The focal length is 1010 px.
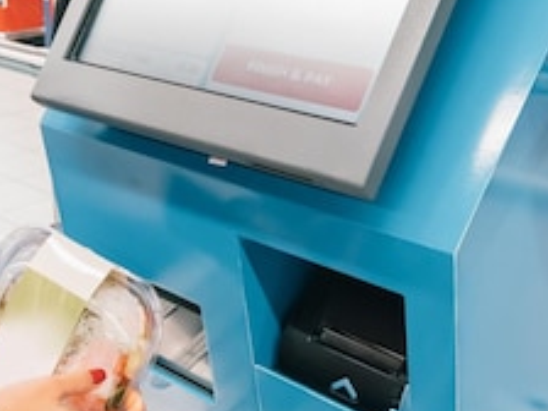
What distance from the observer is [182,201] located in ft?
3.46

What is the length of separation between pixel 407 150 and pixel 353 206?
7 cm

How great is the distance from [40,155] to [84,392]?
4955 millimetres

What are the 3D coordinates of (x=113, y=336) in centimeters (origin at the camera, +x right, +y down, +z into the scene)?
(-16, 13, 97)

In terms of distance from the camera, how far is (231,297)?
106 cm

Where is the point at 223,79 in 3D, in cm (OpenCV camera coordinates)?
(-5, -12, 100)

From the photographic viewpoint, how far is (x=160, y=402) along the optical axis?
1257 millimetres

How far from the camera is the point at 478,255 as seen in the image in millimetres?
856

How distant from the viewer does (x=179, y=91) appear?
3.31 ft

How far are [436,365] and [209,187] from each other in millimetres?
287

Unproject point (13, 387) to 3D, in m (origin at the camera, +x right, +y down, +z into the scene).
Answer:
(-0.22, 0.16, 0.85)

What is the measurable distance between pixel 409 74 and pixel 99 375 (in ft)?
1.23

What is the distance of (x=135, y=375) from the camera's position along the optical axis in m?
0.96

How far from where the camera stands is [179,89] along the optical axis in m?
1.01

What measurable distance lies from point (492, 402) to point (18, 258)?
52cm

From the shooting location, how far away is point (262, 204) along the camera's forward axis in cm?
97

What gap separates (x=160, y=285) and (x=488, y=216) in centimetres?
43

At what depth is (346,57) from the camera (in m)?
0.92
